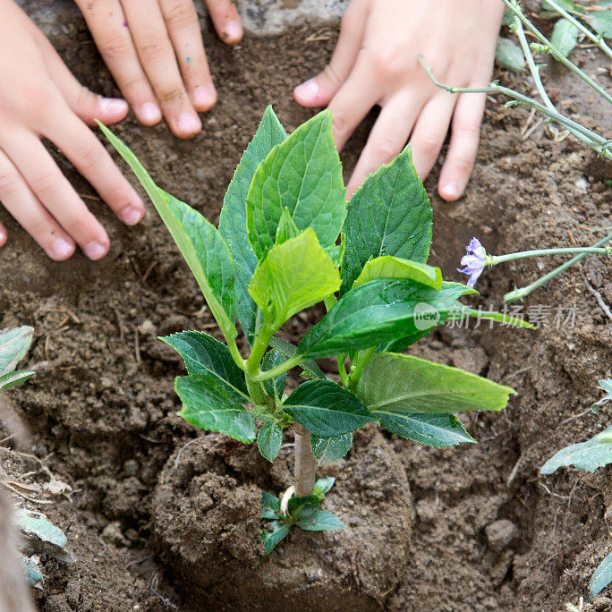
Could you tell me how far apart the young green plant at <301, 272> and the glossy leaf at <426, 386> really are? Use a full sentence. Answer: The young green plant at <301, 272> and the glossy leaf at <426, 386> sit about 7.8 centimeters from each other.
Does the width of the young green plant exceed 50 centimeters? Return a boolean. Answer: false
